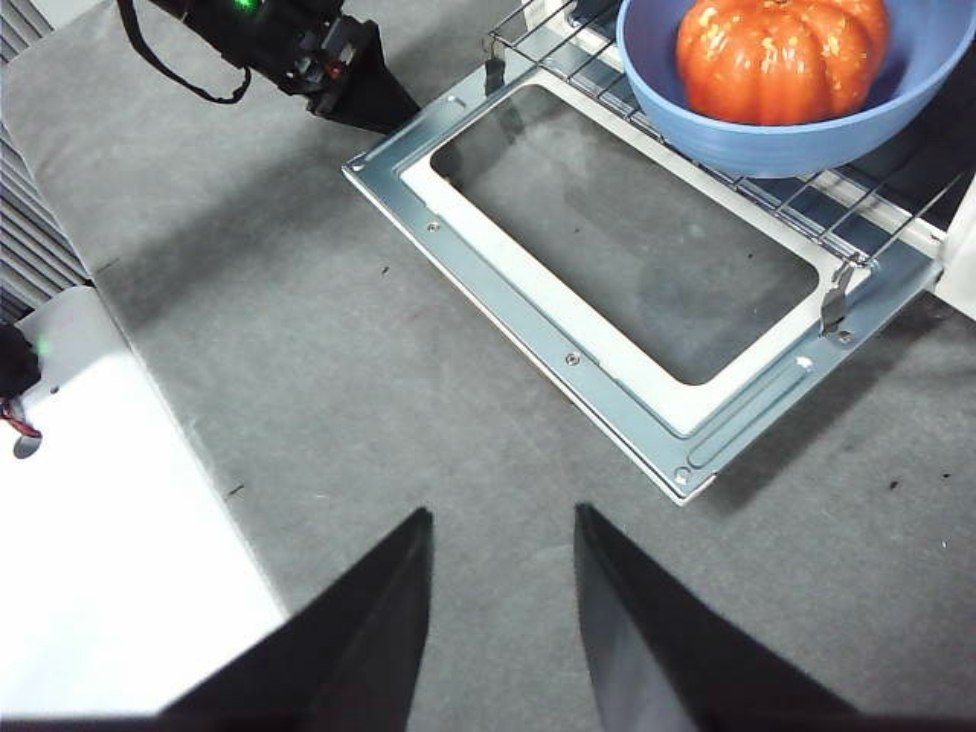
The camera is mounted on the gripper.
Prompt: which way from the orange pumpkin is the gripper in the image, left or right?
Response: left

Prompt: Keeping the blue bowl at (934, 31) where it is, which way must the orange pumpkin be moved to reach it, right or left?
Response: right

